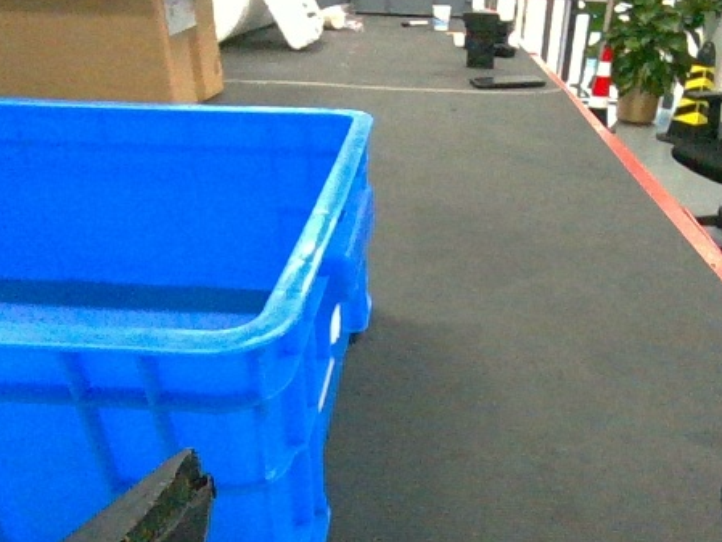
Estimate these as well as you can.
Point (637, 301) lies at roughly 59.1 cm from the camera.
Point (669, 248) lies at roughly 69.9 cm from the camera.
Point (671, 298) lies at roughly 59.7 cm from the camera.
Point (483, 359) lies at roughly 50.3 cm from the camera.
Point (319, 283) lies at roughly 30.5 cm from the camera.
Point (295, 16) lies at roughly 188.3 cm from the camera.
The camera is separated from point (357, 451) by 41.0 cm.
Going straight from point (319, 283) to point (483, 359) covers 23.8 cm.
